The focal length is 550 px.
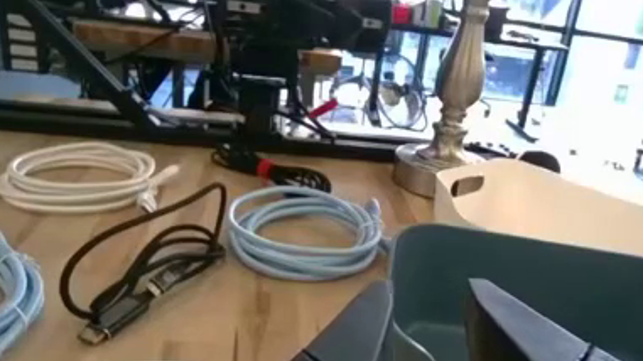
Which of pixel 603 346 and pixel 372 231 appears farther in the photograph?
pixel 372 231

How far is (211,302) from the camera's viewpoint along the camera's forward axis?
1.354 ft

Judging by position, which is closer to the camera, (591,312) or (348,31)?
(591,312)

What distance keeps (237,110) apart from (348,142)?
185mm

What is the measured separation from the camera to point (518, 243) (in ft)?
1.221

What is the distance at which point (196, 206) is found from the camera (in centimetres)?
56.7

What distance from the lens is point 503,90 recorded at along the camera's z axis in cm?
467.8

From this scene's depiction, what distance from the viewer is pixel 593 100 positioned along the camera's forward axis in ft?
14.965

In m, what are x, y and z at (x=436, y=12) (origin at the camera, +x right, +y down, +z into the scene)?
(0.771, -1.113, 3.654)

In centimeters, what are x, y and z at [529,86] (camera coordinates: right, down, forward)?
(178.0, -80.3, 456.7)

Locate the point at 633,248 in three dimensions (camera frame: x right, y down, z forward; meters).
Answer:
(0.291, 0.063, 0.476)

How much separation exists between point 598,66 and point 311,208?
4.674m

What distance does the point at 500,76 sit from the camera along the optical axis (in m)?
4.660

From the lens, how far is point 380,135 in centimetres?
82.3

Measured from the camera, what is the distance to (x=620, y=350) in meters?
0.367

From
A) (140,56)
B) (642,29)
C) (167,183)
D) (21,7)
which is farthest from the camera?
(642,29)

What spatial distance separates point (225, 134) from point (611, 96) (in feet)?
15.228

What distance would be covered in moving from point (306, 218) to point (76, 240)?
20.6cm

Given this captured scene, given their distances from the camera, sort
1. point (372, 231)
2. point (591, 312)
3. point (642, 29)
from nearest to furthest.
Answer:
point (591, 312)
point (372, 231)
point (642, 29)

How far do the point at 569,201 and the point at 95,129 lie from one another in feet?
1.893

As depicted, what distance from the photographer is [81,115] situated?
0.759 metres

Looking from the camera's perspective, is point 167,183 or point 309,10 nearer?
point 309,10

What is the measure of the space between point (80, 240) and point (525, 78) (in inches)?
183.16
